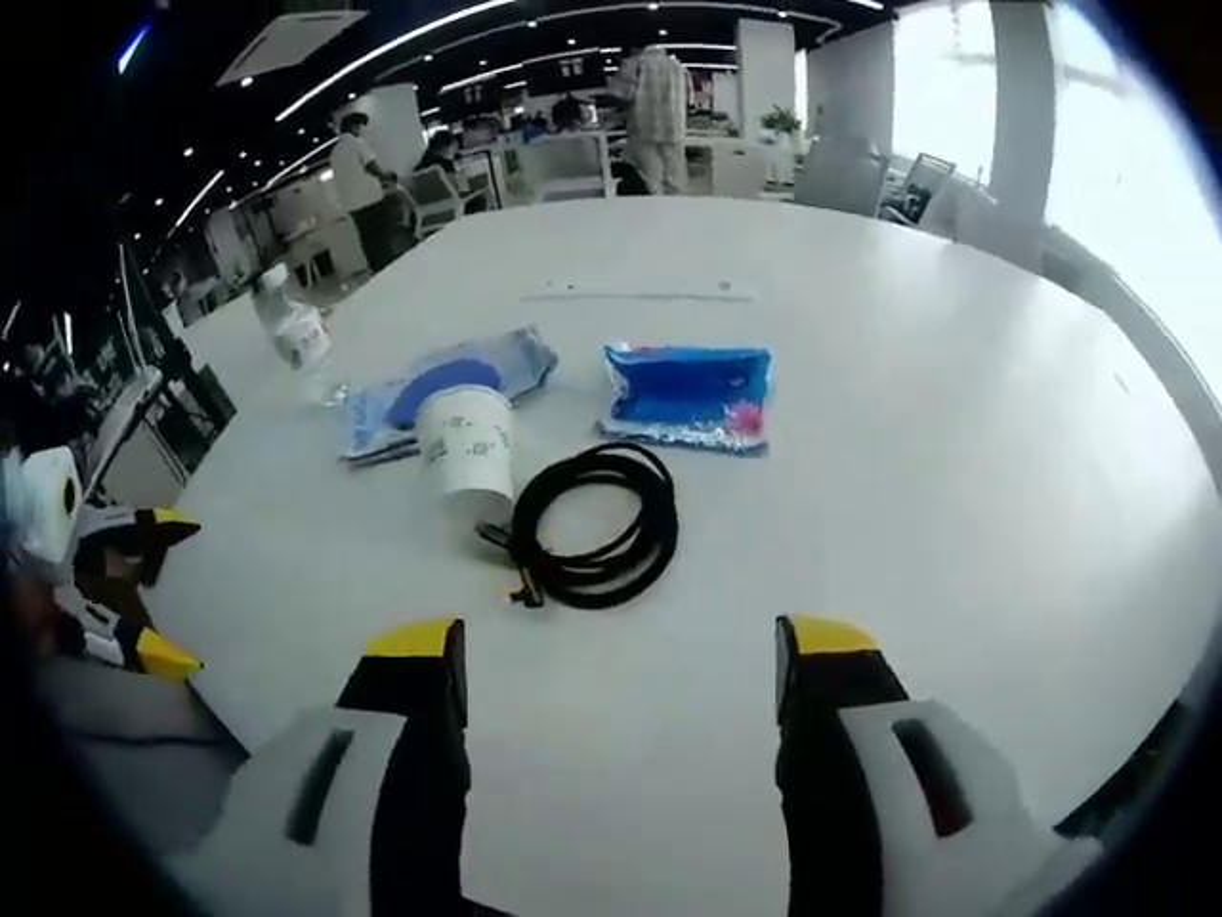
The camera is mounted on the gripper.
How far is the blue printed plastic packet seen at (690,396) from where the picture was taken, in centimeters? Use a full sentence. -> The blue printed plastic packet seen at (690,396) sits 29.8 centimeters from the camera.
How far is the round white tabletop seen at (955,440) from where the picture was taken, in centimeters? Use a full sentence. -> The round white tabletop seen at (955,440) sits 25.9 centimeters from the camera.
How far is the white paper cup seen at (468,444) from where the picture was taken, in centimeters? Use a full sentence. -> The white paper cup seen at (468,444) sits 23.1 centimeters from the camera.
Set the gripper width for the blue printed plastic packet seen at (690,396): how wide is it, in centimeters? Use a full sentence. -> Measured across, the blue printed plastic packet seen at (690,396) comes to 7.4 centimeters.
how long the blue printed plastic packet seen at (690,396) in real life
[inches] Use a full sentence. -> In real life, the blue printed plastic packet seen at (690,396) is about 4.5 inches long.
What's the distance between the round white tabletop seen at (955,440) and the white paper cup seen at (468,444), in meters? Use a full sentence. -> The vector from the round white tabletop seen at (955,440) to the white paper cup seen at (468,444) has a length of 0.384 meters.
